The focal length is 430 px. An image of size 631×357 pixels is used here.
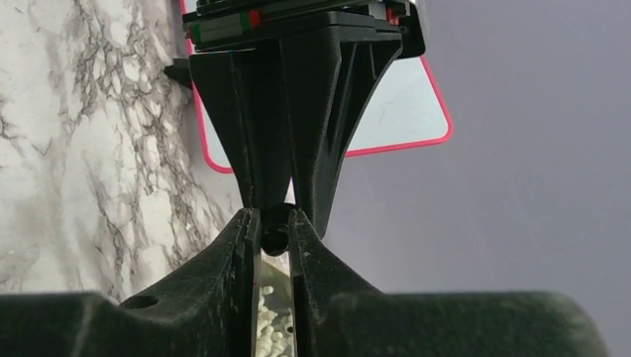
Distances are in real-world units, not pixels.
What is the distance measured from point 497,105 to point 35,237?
58.9 cm

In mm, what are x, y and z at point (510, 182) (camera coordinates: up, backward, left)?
(-6, -615, -271)

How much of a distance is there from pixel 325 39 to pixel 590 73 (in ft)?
1.92

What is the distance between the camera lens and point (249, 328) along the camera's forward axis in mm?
122

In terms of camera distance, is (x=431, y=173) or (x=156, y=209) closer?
(x=156, y=209)

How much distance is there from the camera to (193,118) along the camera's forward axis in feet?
1.66

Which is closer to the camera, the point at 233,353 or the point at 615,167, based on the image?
the point at 233,353

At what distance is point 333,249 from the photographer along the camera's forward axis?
0.71 meters

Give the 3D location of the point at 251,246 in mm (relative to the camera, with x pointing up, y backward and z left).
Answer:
(-20, -128, 19)

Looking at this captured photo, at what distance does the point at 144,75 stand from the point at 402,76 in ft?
1.02

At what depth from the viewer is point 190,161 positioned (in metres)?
0.48

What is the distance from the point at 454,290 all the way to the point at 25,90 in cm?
57.7

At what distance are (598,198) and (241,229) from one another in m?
0.59

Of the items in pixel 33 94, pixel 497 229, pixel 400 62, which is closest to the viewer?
pixel 33 94

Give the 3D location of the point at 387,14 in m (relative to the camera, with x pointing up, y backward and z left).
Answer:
(0.078, -0.203, -0.034)

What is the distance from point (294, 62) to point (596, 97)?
0.58m

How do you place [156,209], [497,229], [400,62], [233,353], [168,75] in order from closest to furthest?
[233,353] → [156,209] → [168,75] → [400,62] → [497,229]

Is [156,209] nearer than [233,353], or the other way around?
[233,353]

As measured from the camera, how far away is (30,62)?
0.33m

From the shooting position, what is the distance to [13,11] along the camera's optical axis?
32.6cm

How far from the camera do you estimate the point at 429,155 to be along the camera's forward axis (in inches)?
26.13

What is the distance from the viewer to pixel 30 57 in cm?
32.8

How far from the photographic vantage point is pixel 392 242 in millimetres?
676
